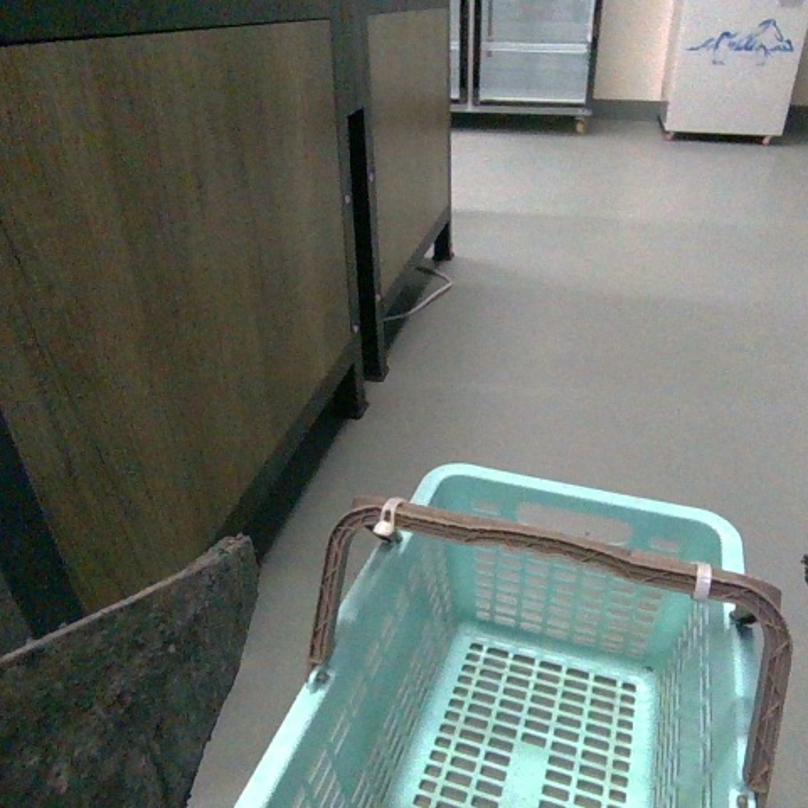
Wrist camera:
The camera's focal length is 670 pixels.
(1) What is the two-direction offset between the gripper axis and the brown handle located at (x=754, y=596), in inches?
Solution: right 6.0, down 8.0
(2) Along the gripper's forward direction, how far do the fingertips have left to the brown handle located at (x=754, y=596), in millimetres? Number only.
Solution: 186
